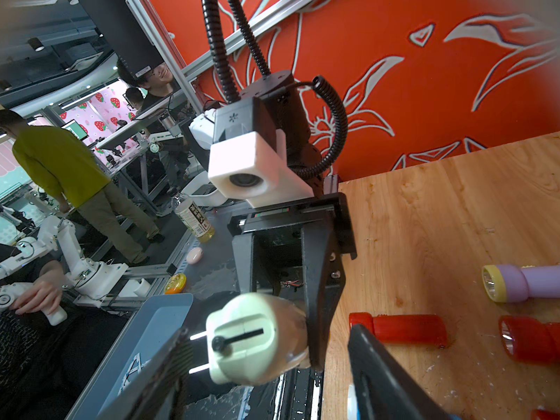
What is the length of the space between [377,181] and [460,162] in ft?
0.581

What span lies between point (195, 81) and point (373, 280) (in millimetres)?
651

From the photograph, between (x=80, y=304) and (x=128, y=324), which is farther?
(x=80, y=304)

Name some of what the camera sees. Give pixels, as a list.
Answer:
- fold-out plug (200, 334)

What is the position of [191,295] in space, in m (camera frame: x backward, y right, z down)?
(-0.567, -0.217, 0.193)

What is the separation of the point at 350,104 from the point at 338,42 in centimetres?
13.4

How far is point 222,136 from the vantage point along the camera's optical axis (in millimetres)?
126

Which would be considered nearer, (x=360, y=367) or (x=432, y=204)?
(x=360, y=367)

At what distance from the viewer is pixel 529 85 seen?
0.510 metres

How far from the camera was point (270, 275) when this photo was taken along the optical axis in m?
0.194

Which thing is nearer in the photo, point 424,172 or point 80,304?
point 424,172

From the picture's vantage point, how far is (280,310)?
110mm

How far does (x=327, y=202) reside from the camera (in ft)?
0.598

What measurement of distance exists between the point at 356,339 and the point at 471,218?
1.591ft

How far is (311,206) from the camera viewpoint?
186 millimetres

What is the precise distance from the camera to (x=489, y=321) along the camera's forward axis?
1.097 feet

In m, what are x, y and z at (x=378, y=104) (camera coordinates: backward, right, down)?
(-0.589, 0.243, -0.243)

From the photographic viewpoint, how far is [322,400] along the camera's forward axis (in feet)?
1.135
